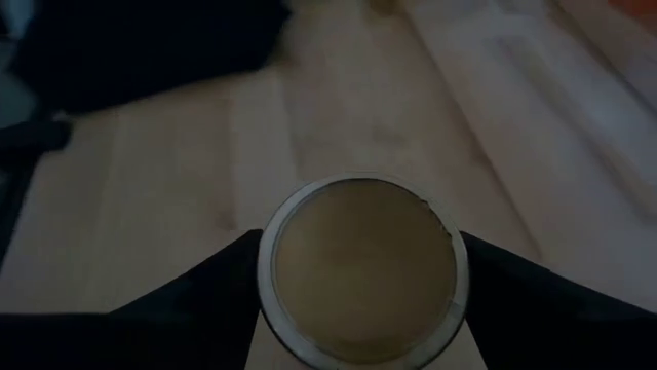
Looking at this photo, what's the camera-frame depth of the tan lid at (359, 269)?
About 3.5 inches
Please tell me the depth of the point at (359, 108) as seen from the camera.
About 10.7 inches
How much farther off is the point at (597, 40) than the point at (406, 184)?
About 8.1 inches
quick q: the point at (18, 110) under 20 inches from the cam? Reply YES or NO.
YES
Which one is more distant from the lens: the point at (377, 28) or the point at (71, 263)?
The point at (377, 28)
